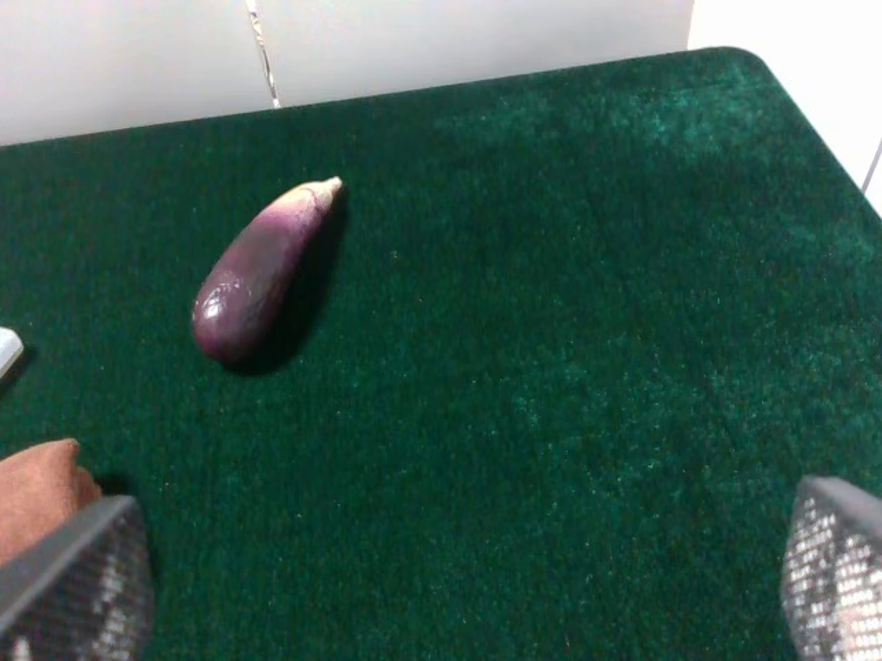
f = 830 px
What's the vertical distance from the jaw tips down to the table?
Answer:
26.2 cm
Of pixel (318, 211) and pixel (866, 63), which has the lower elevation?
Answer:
pixel (318, 211)
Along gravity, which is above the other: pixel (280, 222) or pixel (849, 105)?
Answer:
pixel (280, 222)
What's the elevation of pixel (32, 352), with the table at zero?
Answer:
0.0 cm
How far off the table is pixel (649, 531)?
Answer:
0.0 cm
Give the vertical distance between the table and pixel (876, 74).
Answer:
4.8 cm
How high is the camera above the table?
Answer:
37.2 cm
